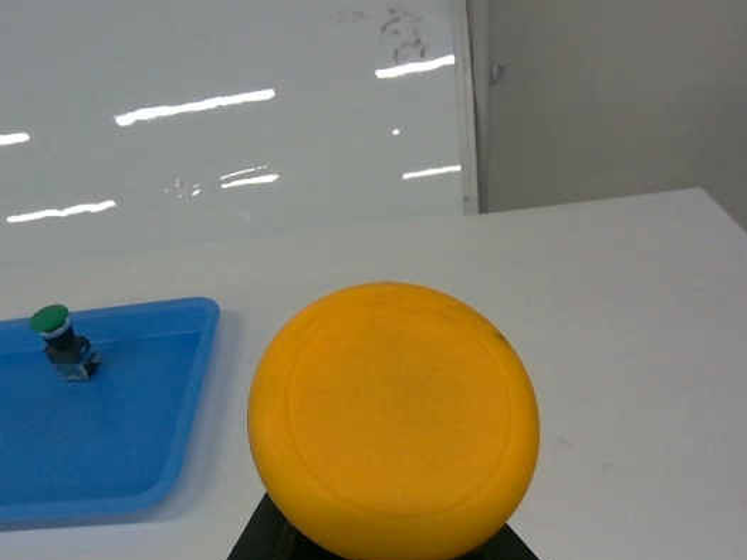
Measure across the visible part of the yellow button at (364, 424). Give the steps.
Physical size ~ 3.6 cm
Endpoints: (249, 424), (537, 424)
Apparent size = 537 - 249 = 288 px
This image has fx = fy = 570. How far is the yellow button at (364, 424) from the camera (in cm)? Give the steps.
Depth = focal length * physical size / apparent size = 570 * 3.6 / 288 = 7.1 cm
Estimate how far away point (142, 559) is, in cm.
41.5
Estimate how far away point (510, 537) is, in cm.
7.4
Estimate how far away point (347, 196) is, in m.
0.728
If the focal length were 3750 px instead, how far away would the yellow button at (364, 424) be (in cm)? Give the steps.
Depth = focal length * physical size / apparent size = 3750 * 3.6 / 288 = 46.9 cm
